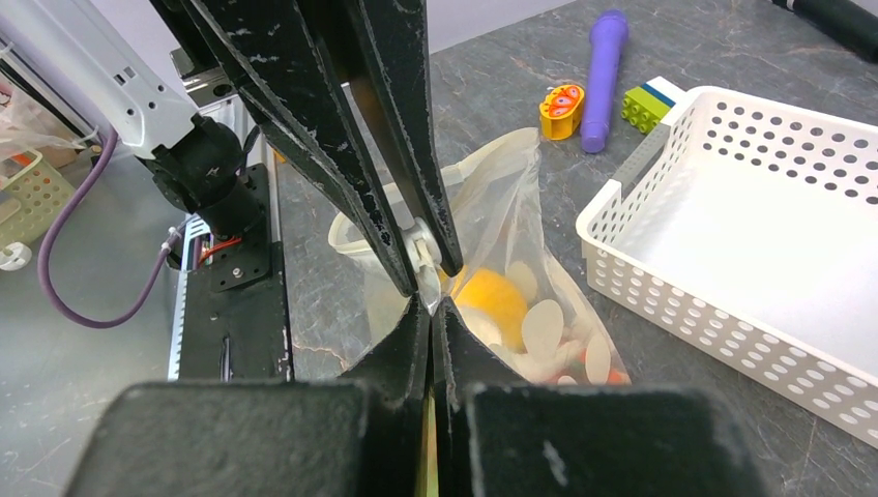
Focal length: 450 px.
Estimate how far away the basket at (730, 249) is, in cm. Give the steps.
Real size ≈ 21.4 cm
Edge pixels: (714, 356), (845, 120)
Apparent size = √((845 − 714)² + (356 − 120)²) = 270 px
Distance from the camera = focal length × real size / apparent size = 450 × 21.4 / 270 = 35.7 cm
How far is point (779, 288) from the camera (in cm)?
36.4
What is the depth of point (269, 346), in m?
0.44
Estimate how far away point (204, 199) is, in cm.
46.1
